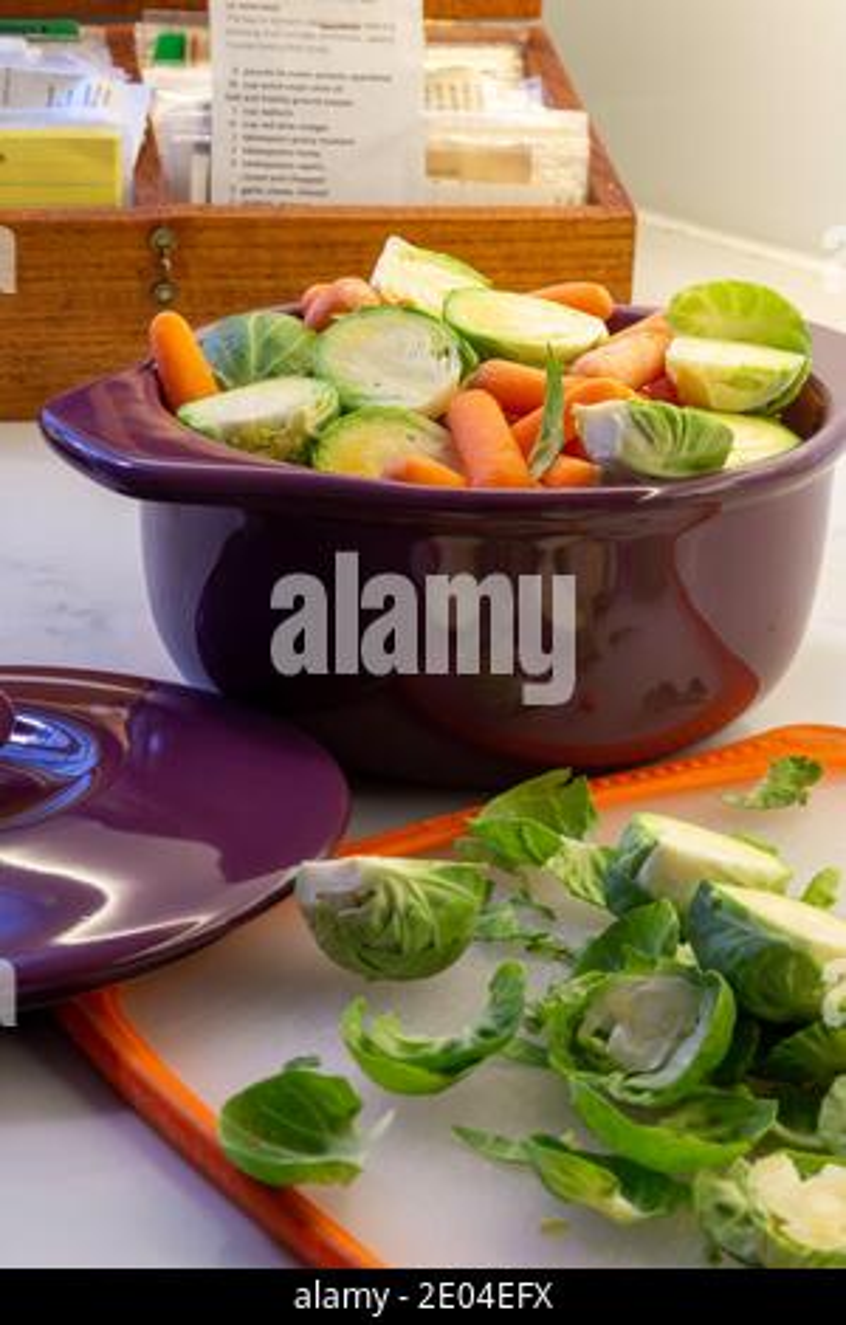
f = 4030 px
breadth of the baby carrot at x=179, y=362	13 millimetres
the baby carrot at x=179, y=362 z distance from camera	1129 millimetres
